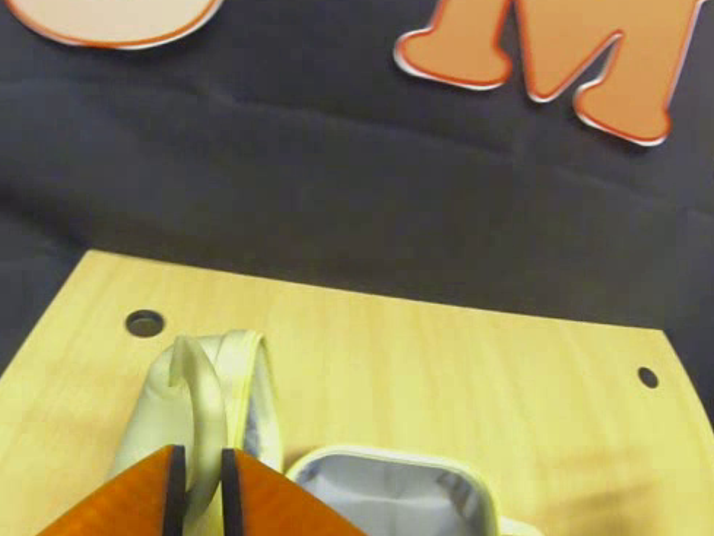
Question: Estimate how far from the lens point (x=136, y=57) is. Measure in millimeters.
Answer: approximately 432 mm

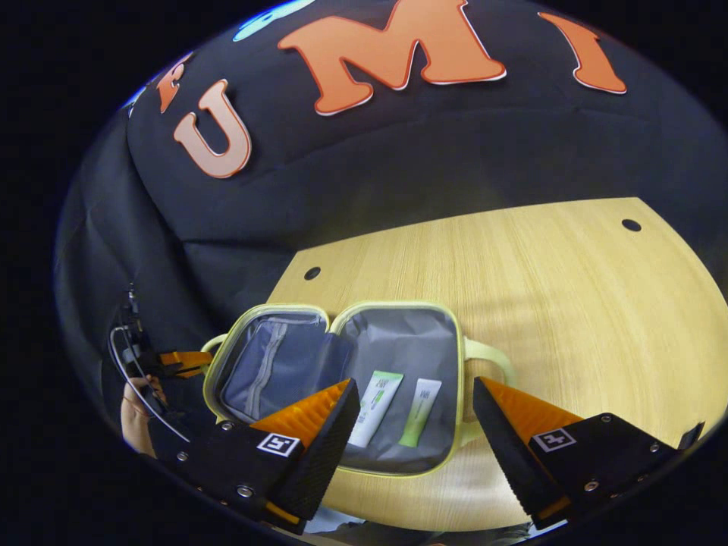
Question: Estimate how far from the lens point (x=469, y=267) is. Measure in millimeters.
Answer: approximately 475 mm

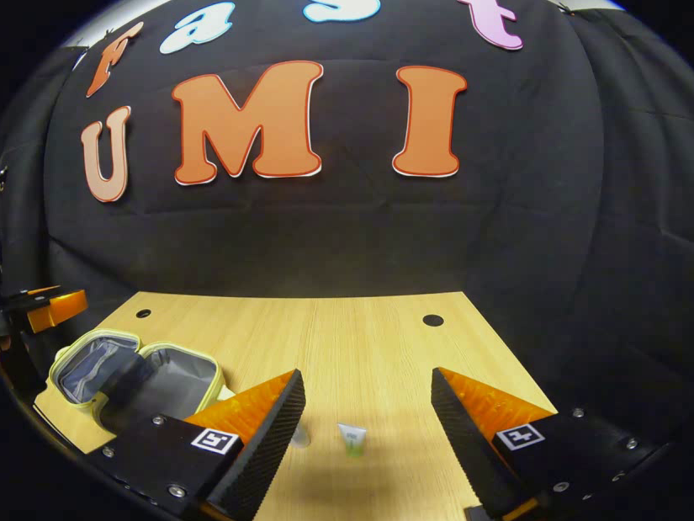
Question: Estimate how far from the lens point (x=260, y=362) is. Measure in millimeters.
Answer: approximately 523 mm

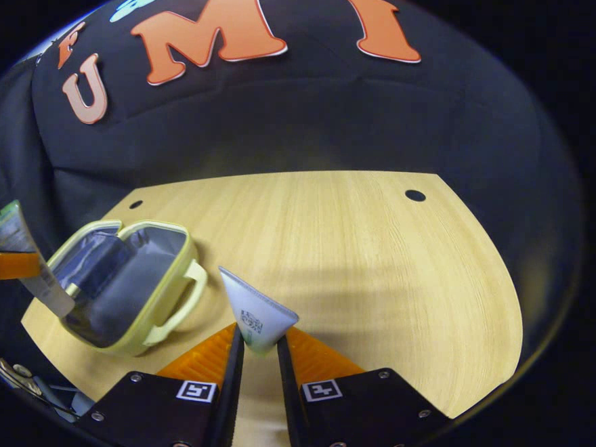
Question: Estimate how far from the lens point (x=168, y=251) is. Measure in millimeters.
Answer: approximately 399 mm

